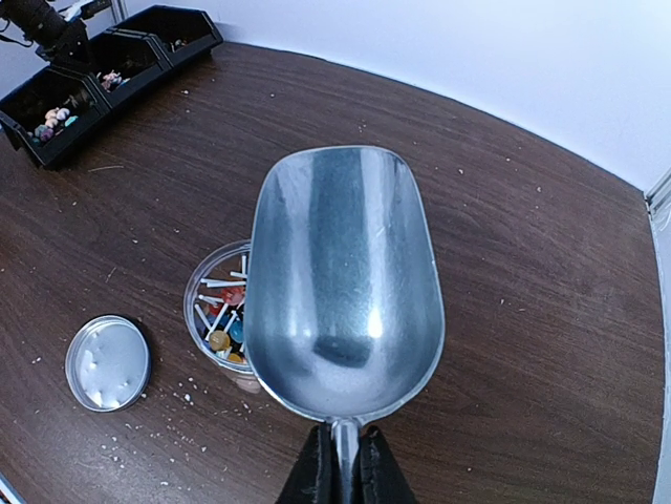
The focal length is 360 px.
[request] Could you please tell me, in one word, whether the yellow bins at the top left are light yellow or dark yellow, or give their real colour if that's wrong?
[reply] Black
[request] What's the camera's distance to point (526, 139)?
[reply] 18.5 inches
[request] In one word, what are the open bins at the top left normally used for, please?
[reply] Storage
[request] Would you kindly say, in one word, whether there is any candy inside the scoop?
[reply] No
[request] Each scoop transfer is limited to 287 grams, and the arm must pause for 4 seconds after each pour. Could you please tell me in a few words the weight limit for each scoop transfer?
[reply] 287 grams
